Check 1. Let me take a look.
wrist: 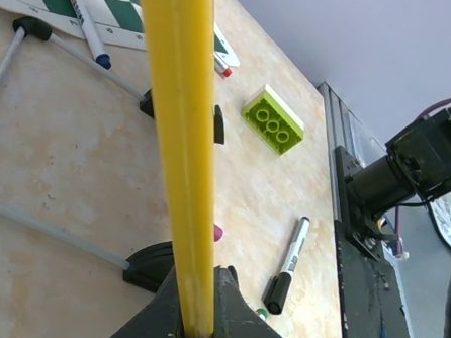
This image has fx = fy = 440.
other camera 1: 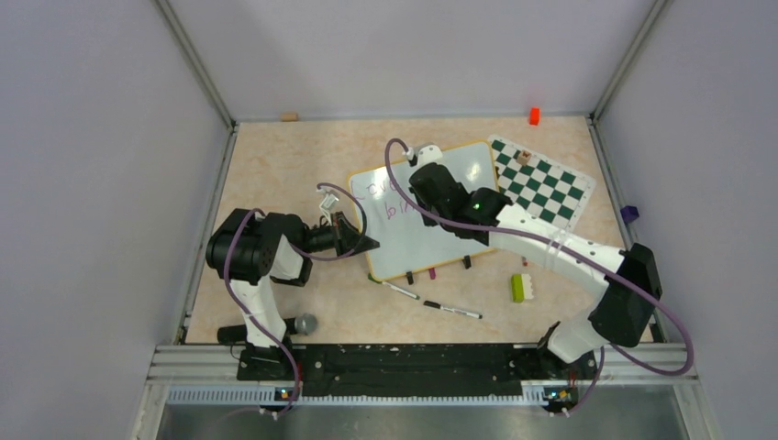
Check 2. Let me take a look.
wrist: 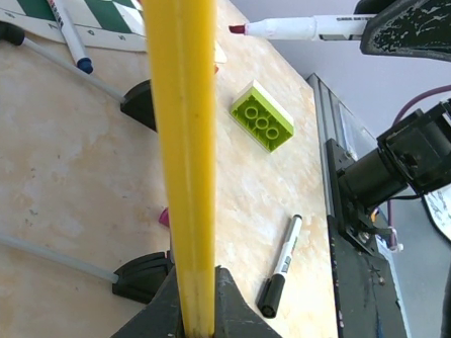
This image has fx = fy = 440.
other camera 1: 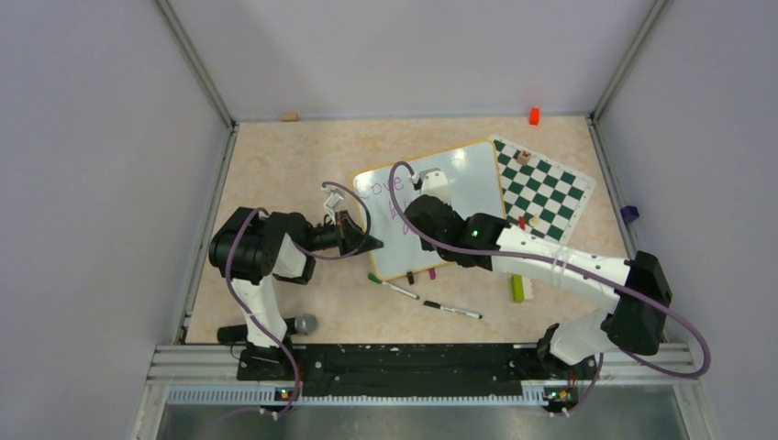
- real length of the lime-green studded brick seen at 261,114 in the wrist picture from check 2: 6.9cm.
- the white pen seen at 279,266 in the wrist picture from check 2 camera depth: 35.5cm.
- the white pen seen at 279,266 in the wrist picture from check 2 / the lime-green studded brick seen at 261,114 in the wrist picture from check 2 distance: 18.3cm.
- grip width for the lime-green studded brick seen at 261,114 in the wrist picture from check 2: 4.2cm.
